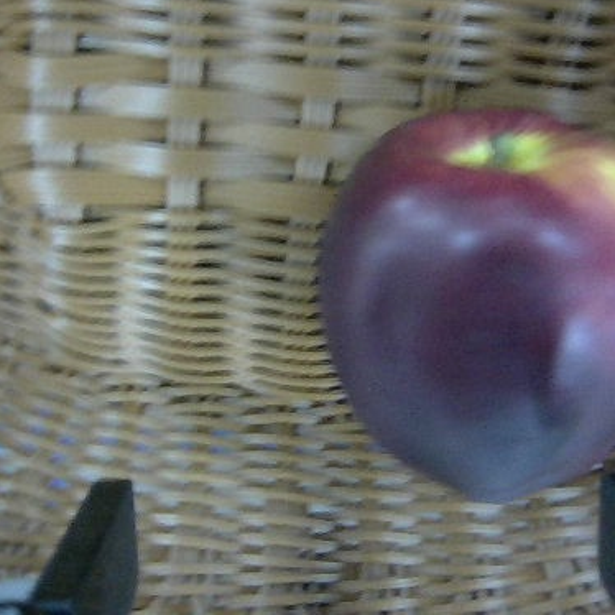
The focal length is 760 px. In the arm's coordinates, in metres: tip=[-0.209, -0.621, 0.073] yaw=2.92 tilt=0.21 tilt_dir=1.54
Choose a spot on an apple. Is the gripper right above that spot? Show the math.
Apple: at (502, 268)
Where the gripper would land: (336, 340)
Offset right in the image ≈ 0.028 m
Offset up in the image ≈ 0.049 m
Image right, in the arm's axes = (cos(yaw), sin(yaw)) = (cos(2.92), sin(2.92)) = (-0.976, 0.220)
Image up, in the arm's axes = (-sin(yaw), cos(yaw)) = (-0.220, -0.976)
Move = offset right × image right + offset up × image up = 0.028 × (-0.976, 0.220) + 0.049 × (-0.220, -0.976) = (-0.038, -0.042) m
Goal = tip + move = (-0.209, -0.621) + (-0.038, -0.042) = (-0.247, -0.663) m
Length of the move = √((-0.038)² + (-0.042)²) = 0.057 m
Lined up (within 0.02 m)? 0.057 ≥ 0.02, so no
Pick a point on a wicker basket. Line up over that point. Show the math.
Wicker basket: at (92, 63)
Where the gripper would land: (336, 340)
Offset right in the image ≈ -0.061 m
Offset up in the image ≈ 0.085 m
Image right, in the arm's axes = (cos(yaw), sin(yaw)) = (cos(2.92), sin(2.92)) = (-0.976, 0.220)
Image up, in the arm's axes = (-sin(yaw), cos(yaw)) = (-0.220, -0.976)
Move = offset right × image right + offset up × image up = -0.061 × (-0.976, 0.220) + 0.085 × (-0.220, -0.976) = (0.041, -0.096) m
Goal = tip + move = (-0.209, -0.621) + (0.041, -0.096) = (-0.168, -0.717) m
Length of the move = √(0.041² + (-0.096)²) = 0.104 m
Lined up to begin with (within 0.02 m)? 0.104 ≥ 0.02, so no
